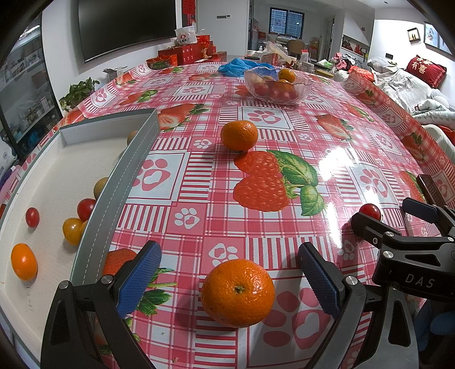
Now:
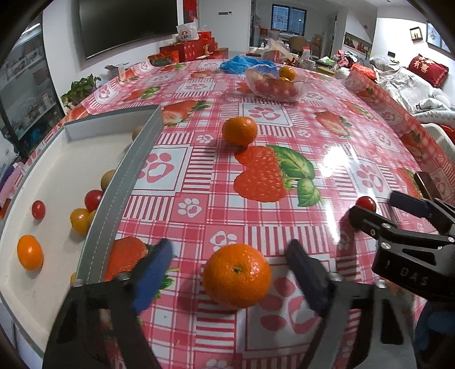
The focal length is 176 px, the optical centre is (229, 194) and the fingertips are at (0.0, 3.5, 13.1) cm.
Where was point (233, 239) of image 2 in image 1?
[233, 252]
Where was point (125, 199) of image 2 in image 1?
[119, 208]
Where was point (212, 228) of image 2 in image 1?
[210, 241]
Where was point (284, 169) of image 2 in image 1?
[286, 176]
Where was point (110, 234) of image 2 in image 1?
[104, 245]
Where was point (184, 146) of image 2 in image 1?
[181, 151]
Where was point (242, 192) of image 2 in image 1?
[243, 200]
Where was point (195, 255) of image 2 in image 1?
[193, 269]
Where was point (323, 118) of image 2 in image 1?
[324, 121]
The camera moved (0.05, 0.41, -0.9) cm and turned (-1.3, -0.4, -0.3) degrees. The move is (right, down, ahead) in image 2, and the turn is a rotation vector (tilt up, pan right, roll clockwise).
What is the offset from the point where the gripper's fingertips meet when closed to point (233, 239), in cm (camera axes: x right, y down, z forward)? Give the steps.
In image 1: (233, 252)
Lens distortion: small
With the camera's turn undone = (233, 252) rotated by (1.3, 0.4, 0.3) degrees = (234, 248)
Shift in y = 248 − 239 = 9 px, too small to triangulate
Depth ≈ 12.6 cm
Right of the camera = (x − centre x) × depth / focal length = (233 − 229) × 12.6 / 176 = 0.3 cm
Down from the camera = (y − centre y) × depth / focal length = (239 − 194) × 12.6 / 176 = 3.2 cm
Offset = (right, down, depth) − fingertips = (0.3, 3.2, 12.6) − (0.0, 3.5, 13.1) = (0.3, -0.3, -0.5) cm
Would closing now pinch that exact spot? yes
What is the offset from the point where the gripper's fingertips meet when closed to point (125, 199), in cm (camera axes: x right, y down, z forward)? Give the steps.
In image 1: (119, 208)
Lens distortion: too large to triangulate
Depth ≈ 13.8 cm
Right of the camera ≈ -9.3 cm
Down from the camera ≈ 0.5 cm
Offset = (right, down, depth) − fingertips = (-9.3, 0.5, 13.8) − (0.0, 3.5, 13.1) = (-9.3, -3.0, 0.7) cm
Would closing now pinch that exact spot? no
